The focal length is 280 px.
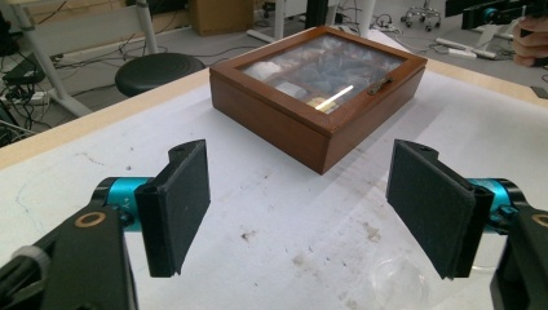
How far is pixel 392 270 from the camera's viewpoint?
23.1 cm

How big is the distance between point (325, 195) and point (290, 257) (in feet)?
0.259

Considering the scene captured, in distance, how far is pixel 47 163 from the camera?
1.009ft

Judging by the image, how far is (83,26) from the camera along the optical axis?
1468mm

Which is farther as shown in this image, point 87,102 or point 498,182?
point 87,102

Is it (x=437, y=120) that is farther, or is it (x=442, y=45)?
(x=442, y=45)

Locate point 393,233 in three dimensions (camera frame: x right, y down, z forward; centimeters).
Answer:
(11.0, 7.2, 25.8)

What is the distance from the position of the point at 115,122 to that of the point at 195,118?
108 millimetres

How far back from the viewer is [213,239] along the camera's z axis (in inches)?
9.68

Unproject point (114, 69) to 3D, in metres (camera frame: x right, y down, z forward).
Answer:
(-1.114, -0.598, 1.943)

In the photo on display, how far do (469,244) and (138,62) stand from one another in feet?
3.824

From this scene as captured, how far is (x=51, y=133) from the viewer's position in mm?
359

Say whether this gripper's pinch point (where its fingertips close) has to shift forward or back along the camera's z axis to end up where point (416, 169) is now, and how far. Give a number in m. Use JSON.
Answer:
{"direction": "back", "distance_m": 0.021}

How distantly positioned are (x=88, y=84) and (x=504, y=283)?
7.090ft

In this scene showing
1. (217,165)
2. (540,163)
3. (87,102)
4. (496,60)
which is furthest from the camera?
(496,60)

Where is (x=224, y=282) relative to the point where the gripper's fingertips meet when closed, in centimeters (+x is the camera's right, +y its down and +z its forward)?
(-4.9, 9.2, 10.5)

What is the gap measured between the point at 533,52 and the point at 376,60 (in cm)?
19.4

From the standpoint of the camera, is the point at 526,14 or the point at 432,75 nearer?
the point at 526,14

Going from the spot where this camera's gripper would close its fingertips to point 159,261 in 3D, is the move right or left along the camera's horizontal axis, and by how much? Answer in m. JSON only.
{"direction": "left", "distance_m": 0.041}

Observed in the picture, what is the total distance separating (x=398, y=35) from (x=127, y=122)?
283.3 cm

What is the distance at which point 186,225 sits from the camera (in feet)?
0.284

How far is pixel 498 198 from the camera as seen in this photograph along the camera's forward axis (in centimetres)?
7.7

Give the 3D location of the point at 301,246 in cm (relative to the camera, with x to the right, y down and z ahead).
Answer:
(2.4, 8.0, 24.4)

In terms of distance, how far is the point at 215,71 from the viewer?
1.189 feet

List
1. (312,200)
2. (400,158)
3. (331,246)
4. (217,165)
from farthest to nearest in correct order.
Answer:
1. (217,165)
2. (312,200)
3. (331,246)
4. (400,158)

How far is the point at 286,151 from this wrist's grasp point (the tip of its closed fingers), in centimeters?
21.7

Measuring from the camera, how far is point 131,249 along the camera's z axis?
23.5 cm
